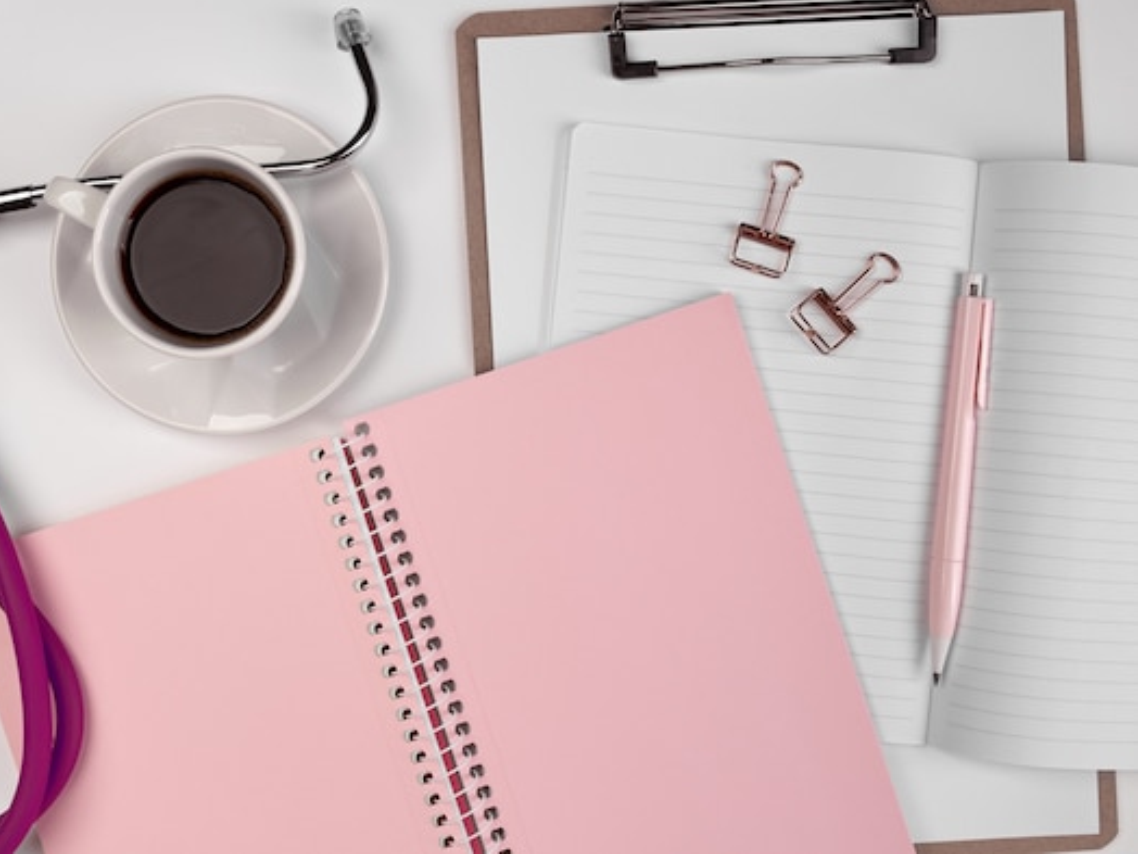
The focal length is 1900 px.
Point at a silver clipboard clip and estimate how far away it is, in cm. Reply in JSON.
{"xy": [774, 16], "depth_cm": 68.7}
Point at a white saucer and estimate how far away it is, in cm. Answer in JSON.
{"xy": [274, 359], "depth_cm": 66.0}
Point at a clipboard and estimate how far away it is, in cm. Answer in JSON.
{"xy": [604, 22], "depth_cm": 69.1}
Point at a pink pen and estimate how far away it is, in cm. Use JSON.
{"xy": [956, 466], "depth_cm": 67.6}
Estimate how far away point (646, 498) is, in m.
0.68
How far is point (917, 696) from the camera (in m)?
0.68
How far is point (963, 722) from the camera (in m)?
0.68
